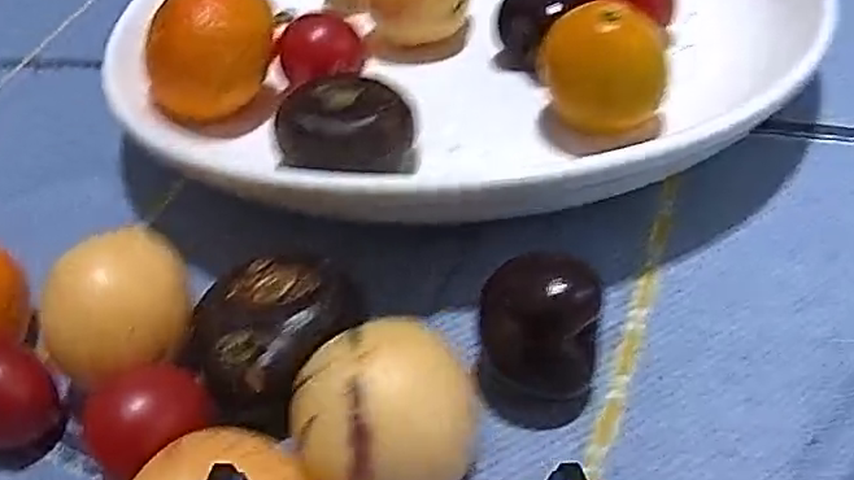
- In terms of the image's left and right, which way does the striped melon go to reach the dark plum?
1) left 2) right
- 2) right
- Can you confirm whether the dark plum is wider than 40 mm?
1) Yes 2) No
- 2) No
- To reach the striped melon in this image, which way should the dark plum go vertically?
1) up 2) down
- 2) down
